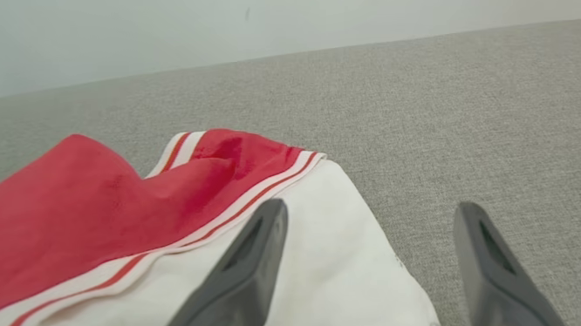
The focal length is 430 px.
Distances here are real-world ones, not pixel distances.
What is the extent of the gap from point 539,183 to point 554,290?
0.207 ft

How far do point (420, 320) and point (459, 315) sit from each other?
0.052ft

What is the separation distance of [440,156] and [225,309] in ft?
0.593

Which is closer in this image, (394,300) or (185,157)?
(394,300)

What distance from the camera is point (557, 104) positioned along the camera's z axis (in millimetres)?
254

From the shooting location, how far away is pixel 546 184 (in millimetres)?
200

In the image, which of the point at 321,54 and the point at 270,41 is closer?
the point at 321,54

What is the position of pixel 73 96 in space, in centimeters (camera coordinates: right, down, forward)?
(-18.7, -5.9, 41.4)

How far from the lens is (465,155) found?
227 millimetres

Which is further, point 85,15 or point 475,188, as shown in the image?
point 85,15

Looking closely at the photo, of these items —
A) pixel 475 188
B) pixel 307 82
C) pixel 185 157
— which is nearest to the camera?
pixel 475 188

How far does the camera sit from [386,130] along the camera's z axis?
26.0cm

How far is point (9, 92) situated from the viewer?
694mm

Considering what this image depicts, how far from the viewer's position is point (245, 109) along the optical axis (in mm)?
313

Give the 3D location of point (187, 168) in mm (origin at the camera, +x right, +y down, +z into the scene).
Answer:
(-49, 3, 221)

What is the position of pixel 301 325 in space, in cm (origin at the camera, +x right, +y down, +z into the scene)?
(0.4, 6.2, 16.9)

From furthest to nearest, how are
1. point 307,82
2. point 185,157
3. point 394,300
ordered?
point 307,82
point 185,157
point 394,300

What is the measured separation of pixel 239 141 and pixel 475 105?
154 millimetres

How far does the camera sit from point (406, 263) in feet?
0.593

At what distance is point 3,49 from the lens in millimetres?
655

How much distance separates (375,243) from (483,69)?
0.201m

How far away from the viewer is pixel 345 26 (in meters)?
0.601

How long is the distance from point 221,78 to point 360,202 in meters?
0.226
